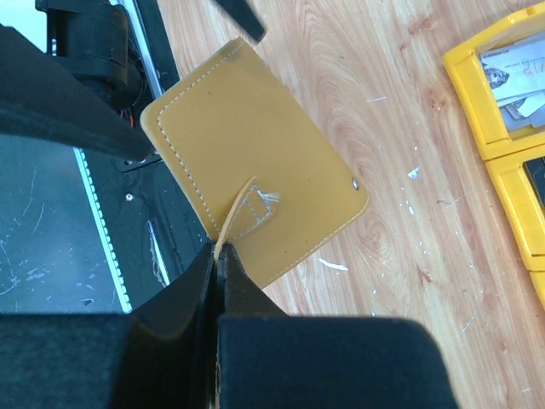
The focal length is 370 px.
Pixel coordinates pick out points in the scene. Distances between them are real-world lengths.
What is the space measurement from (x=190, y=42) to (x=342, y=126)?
20.9 centimetres

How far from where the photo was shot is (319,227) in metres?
0.15

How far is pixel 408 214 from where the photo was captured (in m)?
0.43

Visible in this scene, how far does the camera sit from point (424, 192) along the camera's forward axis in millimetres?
427

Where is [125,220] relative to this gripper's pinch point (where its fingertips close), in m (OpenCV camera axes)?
(-0.157, 0.001, 0.281)

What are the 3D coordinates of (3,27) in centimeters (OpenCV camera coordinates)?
(-9.7, -6.4, 12.2)

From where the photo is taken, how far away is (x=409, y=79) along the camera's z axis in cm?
42.8

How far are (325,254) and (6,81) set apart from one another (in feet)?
1.21

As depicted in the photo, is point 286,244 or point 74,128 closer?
point 74,128

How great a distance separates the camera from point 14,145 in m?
0.43

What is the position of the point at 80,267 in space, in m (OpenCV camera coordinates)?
(-0.238, 0.079, 0.431)

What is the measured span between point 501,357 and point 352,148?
0.28m

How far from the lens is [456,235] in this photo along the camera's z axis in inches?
16.80

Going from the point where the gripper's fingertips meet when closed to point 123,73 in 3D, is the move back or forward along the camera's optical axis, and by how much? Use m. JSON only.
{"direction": "forward", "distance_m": 0.172}

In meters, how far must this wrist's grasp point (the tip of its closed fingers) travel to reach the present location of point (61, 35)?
0.27

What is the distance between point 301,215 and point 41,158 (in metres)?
0.42

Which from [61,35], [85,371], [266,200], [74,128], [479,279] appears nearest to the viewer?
[85,371]

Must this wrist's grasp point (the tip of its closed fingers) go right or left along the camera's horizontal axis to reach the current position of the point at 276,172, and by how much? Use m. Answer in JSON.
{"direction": "right", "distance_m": 0.022}

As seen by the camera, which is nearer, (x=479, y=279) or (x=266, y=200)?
(x=266, y=200)

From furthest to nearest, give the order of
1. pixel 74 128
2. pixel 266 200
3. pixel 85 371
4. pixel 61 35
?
1. pixel 61 35
2. pixel 266 200
3. pixel 74 128
4. pixel 85 371

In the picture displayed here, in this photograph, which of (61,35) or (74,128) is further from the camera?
(61,35)

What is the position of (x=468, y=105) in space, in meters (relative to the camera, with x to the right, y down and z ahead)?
(0.200, -0.102, 0.395)

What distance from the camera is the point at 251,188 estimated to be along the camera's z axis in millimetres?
134

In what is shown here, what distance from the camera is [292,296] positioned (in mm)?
429

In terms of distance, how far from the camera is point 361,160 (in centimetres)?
42.9

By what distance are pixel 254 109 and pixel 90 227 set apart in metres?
0.37

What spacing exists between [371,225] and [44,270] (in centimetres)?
40.1
